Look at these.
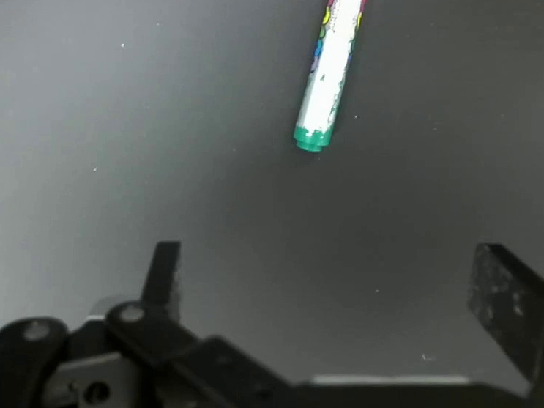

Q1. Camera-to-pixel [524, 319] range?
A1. approximately 13.8cm

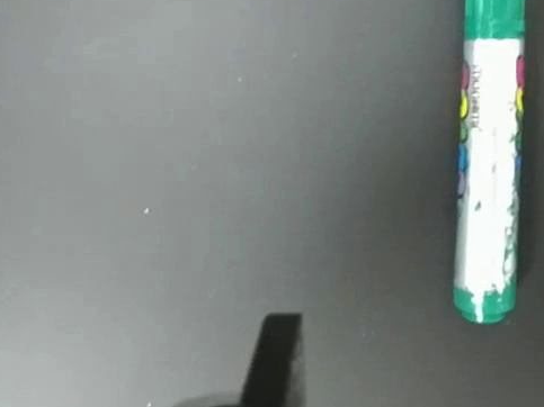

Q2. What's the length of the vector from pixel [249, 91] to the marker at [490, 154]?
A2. approximately 7.5cm

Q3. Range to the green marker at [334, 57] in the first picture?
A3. approximately 27.1cm

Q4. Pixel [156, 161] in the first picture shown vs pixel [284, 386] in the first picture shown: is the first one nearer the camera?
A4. no

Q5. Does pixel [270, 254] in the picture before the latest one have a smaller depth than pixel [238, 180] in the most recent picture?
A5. no

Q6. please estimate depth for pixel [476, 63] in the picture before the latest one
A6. approximately 29.7cm

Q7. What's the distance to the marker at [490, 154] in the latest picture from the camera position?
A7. approximately 23.5cm

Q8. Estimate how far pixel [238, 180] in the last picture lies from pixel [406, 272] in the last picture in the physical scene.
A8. approximately 6.2cm

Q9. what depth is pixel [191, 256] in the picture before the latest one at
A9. approximately 32.1cm

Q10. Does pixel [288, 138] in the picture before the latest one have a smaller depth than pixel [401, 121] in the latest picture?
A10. no

